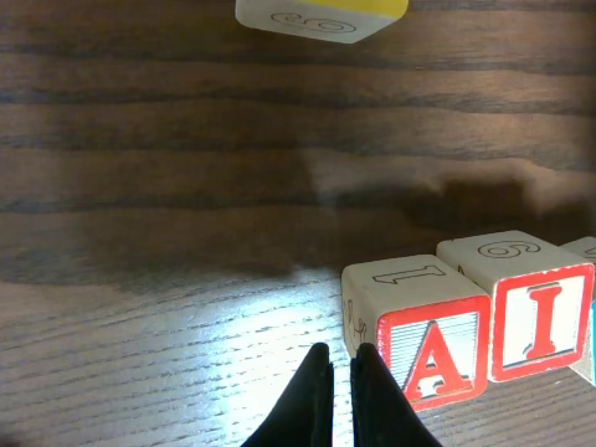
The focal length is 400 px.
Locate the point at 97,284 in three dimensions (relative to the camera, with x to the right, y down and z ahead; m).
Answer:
(-0.049, 0.015, 0.105)

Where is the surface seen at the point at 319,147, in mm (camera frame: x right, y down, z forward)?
(6, -20, 105)

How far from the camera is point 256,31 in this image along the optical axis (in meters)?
0.10

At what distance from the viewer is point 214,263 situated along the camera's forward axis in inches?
4.28

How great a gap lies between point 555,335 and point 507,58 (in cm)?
7.6

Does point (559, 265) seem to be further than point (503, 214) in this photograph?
No

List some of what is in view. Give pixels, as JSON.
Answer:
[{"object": "yellow block", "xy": [322, 15]}]

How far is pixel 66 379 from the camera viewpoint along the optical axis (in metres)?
0.11

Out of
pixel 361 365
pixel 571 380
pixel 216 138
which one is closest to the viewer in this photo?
pixel 361 365

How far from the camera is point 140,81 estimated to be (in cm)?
9.5

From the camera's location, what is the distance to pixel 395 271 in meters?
0.11

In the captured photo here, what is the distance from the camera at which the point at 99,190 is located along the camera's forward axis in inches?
3.93

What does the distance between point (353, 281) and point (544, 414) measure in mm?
106

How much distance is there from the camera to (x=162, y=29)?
0.09 m

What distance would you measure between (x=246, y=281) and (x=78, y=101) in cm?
5.8

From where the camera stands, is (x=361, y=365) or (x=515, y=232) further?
(x=515, y=232)

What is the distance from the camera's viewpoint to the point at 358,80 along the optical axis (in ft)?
0.34

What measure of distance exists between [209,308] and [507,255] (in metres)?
0.08
